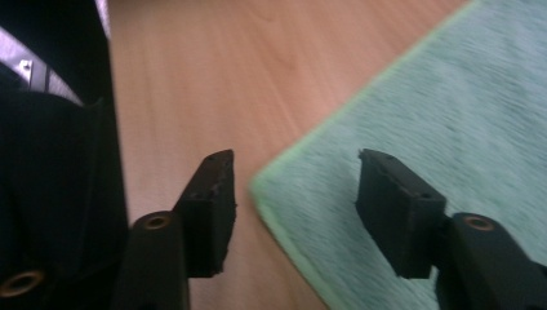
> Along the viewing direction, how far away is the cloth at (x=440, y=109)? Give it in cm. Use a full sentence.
From the lens, the cloth at (x=440, y=109) is about 13.3 centimetres away.
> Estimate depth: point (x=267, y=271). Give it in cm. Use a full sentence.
Point (x=267, y=271) appears at a camera distance of 11.3 centimetres.
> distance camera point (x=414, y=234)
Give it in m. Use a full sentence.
Point (x=414, y=234) is at a depth of 0.068 metres.
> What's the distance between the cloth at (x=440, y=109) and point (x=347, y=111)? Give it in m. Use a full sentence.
Going straight from the cloth at (x=440, y=109) to point (x=347, y=111) covers 0.043 metres.
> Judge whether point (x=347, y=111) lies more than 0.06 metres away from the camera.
yes
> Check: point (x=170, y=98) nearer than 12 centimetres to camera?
no
